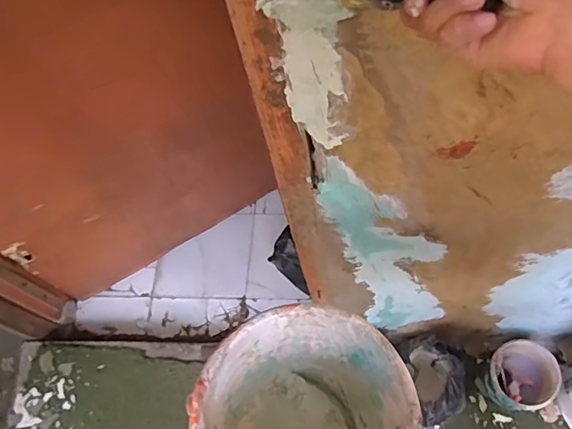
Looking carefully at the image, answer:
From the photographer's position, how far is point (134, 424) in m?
1.413

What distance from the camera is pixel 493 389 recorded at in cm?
126.3

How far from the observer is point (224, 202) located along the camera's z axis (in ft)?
5.414

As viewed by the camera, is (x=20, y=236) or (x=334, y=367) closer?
(x=334, y=367)

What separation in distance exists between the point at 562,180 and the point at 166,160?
3.445 ft

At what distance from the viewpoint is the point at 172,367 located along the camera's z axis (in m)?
1.456

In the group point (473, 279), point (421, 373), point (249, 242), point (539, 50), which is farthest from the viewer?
point (249, 242)

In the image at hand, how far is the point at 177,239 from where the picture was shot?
1.713 metres

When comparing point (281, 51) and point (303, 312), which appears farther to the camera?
point (303, 312)

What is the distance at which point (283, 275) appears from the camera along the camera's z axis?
5.263 ft

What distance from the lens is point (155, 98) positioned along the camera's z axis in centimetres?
125.7

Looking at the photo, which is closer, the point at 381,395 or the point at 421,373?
the point at 381,395

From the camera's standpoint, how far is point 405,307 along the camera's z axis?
3.755ft

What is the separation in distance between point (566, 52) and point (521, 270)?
28.46 inches

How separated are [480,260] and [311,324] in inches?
16.68

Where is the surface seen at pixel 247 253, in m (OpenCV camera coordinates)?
(-0.114, 0.132, 1.643)

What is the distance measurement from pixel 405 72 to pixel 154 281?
4.426ft

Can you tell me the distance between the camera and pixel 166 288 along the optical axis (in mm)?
1648

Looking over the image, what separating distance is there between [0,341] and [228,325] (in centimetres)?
60.4

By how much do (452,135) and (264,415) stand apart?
1.450 ft

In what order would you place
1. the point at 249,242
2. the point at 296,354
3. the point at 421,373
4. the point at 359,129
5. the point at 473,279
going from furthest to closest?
the point at 249,242, the point at 421,373, the point at 473,279, the point at 296,354, the point at 359,129

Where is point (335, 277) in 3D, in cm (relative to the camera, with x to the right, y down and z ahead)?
(10.4, 12.9, 99.5)

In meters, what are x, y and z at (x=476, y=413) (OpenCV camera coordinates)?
(0.514, 0.537, 1.259)
